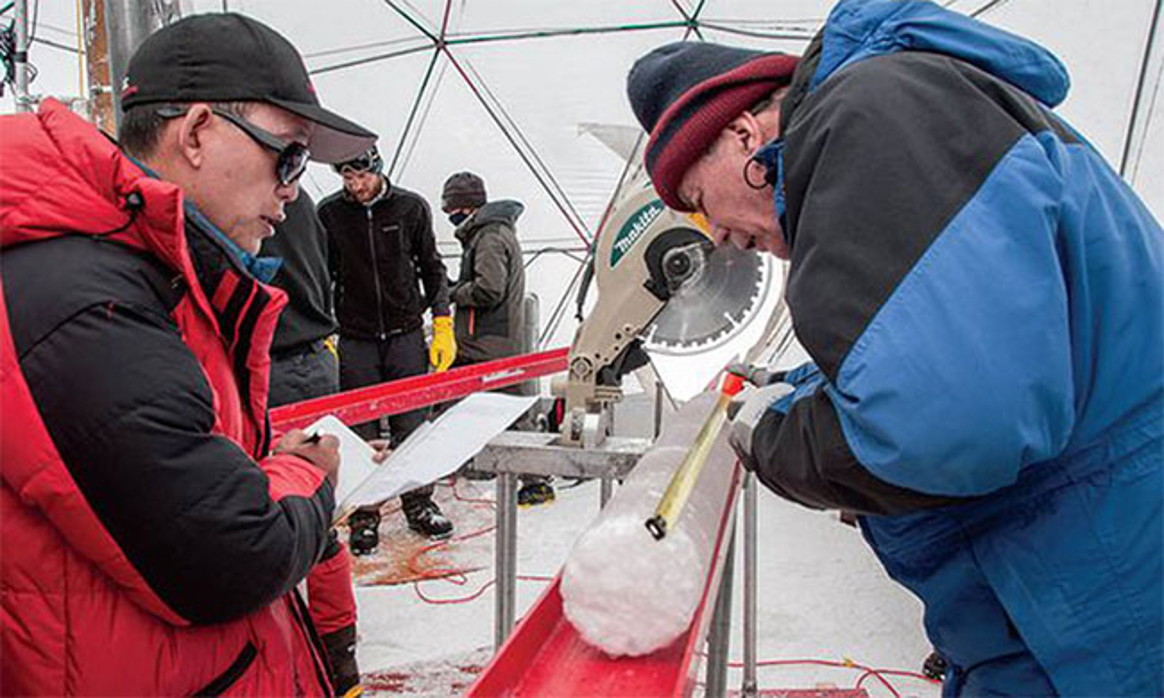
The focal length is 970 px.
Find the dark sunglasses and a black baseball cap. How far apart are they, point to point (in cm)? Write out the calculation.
Dark sunglasses: pixel (267, 140), depth ≈ 98.1 cm
Black baseball cap: pixel (237, 76), depth ≈ 96.5 cm
Offset across the image ≈ 6.6 cm
Depth offset = 98.1 - 96.5 = 1.6 cm
Distance = √(offset across the image² + depth offset²) = √(6.6² + 1.6²) = 6.8 cm
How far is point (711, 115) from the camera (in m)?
0.974
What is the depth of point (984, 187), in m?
0.732
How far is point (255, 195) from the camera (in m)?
0.998
